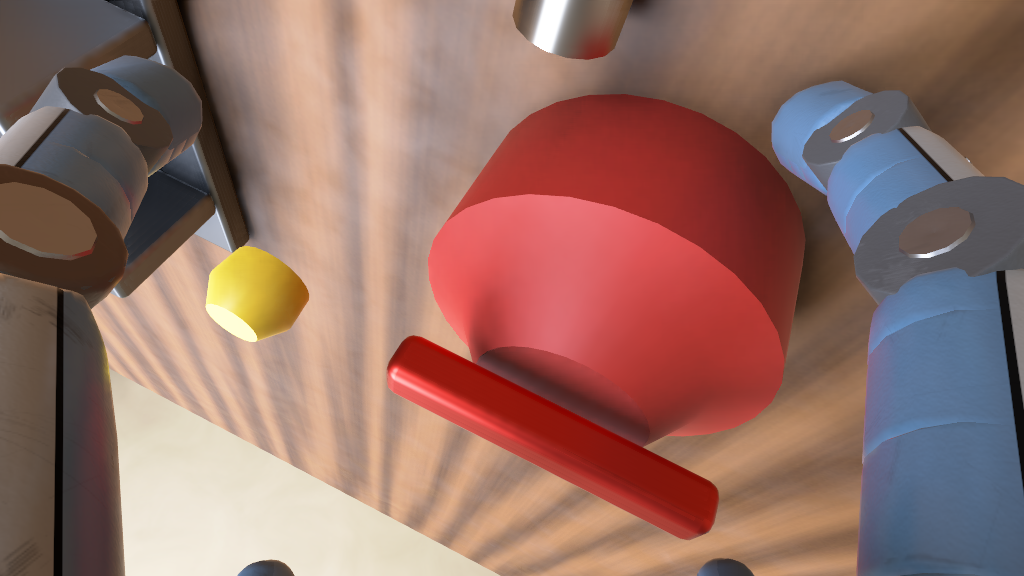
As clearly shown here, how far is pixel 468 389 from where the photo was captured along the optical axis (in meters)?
0.15

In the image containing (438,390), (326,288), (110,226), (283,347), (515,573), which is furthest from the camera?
(515,573)

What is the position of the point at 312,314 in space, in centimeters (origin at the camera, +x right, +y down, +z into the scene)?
(-12.6, 1.7, 36.9)

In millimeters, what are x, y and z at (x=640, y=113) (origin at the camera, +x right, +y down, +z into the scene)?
(35, -47, 157)

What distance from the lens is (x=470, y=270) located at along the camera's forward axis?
0.538 ft

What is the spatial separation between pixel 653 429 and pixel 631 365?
23 mm

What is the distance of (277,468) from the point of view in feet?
10.23

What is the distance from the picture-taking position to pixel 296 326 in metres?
0.40

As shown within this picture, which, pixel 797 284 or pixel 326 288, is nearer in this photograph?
pixel 797 284

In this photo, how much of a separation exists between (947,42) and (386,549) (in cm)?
329.0

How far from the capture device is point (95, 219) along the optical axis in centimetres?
8.1

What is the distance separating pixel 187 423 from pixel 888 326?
3.64m

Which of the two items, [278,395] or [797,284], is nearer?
[797,284]

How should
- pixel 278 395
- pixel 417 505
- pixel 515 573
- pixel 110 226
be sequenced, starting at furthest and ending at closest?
pixel 515 573, pixel 417 505, pixel 278 395, pixel 110 226

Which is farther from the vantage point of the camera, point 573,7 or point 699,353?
point 699,353

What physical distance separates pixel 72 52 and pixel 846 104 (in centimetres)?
22.0

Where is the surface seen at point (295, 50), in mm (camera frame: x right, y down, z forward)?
(-75, -83, 203)

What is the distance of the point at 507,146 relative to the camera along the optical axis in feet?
0.57

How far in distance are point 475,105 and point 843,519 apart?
0.870 feet

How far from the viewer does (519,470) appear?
1.395ft

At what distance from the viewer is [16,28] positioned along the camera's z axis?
0.19 meters

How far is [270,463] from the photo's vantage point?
123.07 inches

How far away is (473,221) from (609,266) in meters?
0.04
